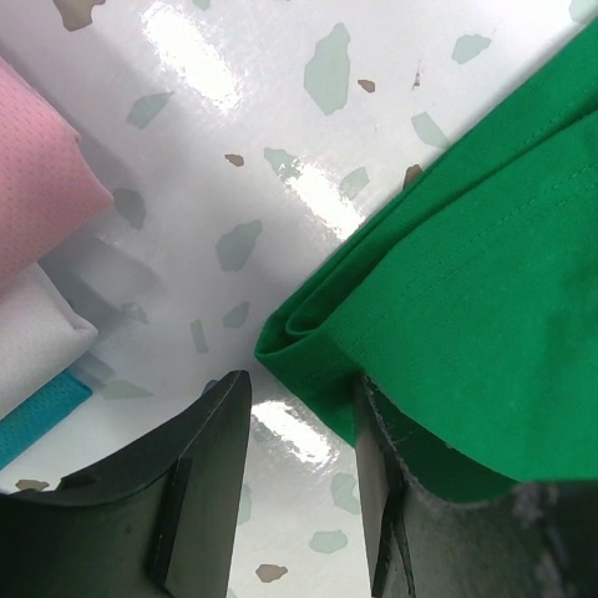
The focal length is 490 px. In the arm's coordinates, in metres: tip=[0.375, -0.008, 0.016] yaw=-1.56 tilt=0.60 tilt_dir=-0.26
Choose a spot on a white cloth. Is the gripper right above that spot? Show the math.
White cloth: pixel (24, 335)
Going straight down, the gripper lands at: (298, 379)
Offset right in the image: about -0.062 m
Offset up in the image: about 0.030 m
Image right, in the arm's axes = (cos(yaw), sin(yaw)) = (cos(-1.56), sin(-1.56)) = (0.011, -1.000)
Image up, in the arm's axes = (-sin(yaw), cos(yaw)) = (1.000, 0.011)
Move = offset right * image right + offset up * image up = -0.062 * (0.011, -1.000) + 0.030 * (1.000, 0.011) = (0.029, 0.062) m
New position = tip + move = (0.375, -0.008) + (0.029, 0.062) = (0.404, 0.054) m
Distance to move = sqrt(0.029^2 + 0.062^2) = 0.068 m
Lined up (within 0.02 m)? 0.068 >= 0.02, so no
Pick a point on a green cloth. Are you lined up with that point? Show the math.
Green cloth: pixel (527, 299)
Going straight down, the gripper lands at: (298, 379)
Offset right in the image: about 0.076 m
Offset up in the image: about 0.022 m
Image right, in the arm's axes = (cos(yaw), sin(yaw)) = (cos(-1.56), sin(-1.56)) = (0.011, -1.000)
Image up, in the arm's axes = (-sin(yaw), cos(yaw)) = (1.000, 0.011)
Move = offset right * image right + offset up * image up = 0.076 * (0.011, -1.000) + 0.022 * (1.000, 0.011) = (0.023, -0.076) m
New position = tip + move = (0.375, -0.008) + (0.023, -0.076) = (0.398, -0.084) m
Distance to move = sqrt(0.023^2 + (-0.076)^2) = 0.079 m
Lined up (within 0.02 m)? 0.079 >= 0.02, so no
